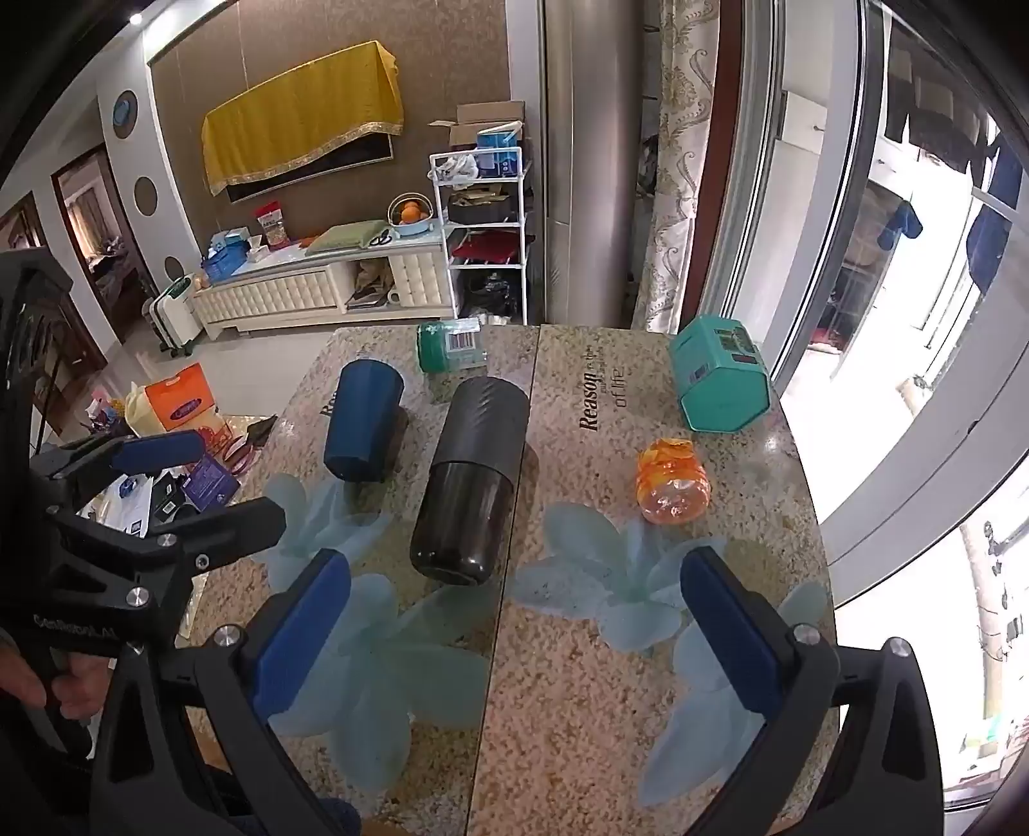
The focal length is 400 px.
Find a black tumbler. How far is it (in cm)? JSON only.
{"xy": [476, 462], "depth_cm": 31.3}
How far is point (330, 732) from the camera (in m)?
0.233
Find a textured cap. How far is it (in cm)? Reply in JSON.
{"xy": [487, 419], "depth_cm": 33.8}
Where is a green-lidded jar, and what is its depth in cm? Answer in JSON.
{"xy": [451, 343], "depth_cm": 44.4}
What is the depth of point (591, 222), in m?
1.263
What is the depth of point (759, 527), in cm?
33.4
